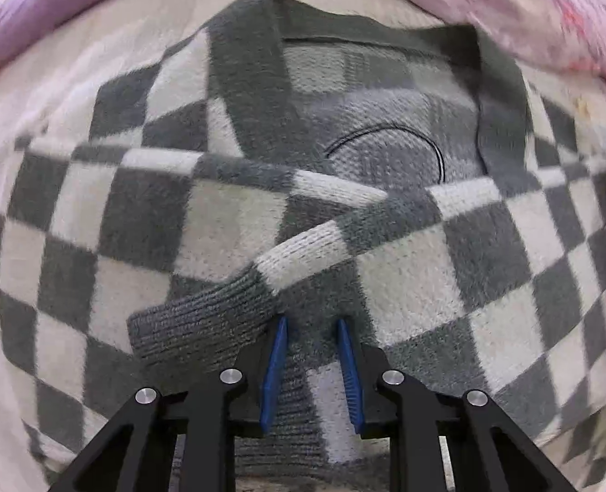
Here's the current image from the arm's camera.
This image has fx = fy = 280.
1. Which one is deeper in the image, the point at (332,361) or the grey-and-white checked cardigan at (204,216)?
the grey-and-white checked cardigan at (204,216)
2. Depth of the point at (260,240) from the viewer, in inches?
5.4 inches
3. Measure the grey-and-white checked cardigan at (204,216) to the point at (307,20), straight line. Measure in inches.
7.0 inches
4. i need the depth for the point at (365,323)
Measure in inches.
4.9 inches
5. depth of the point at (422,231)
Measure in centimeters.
13.2 centimeters
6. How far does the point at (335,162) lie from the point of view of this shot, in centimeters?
15.6 centimeters
